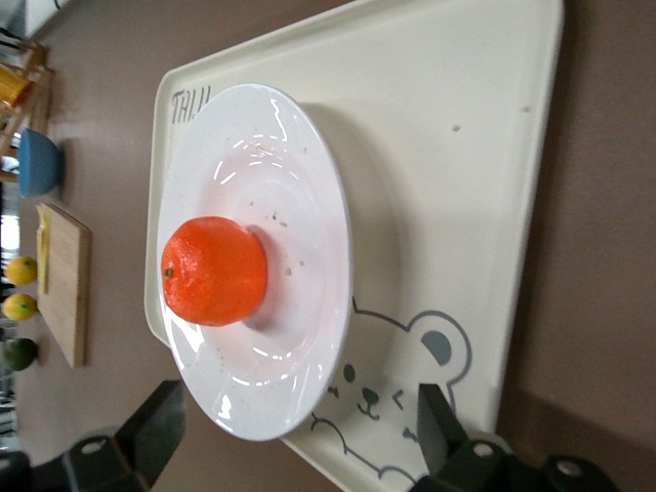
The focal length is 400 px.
width (the fruit at (212, 265)): 6.3cm
lens-to-plate at (253, 164) distance: 26.0cm
camera depth of the fruit at (212, 265): 23.0cm
the fruit at (212, 265) → the plate at (253, 164) length: 7.4cm
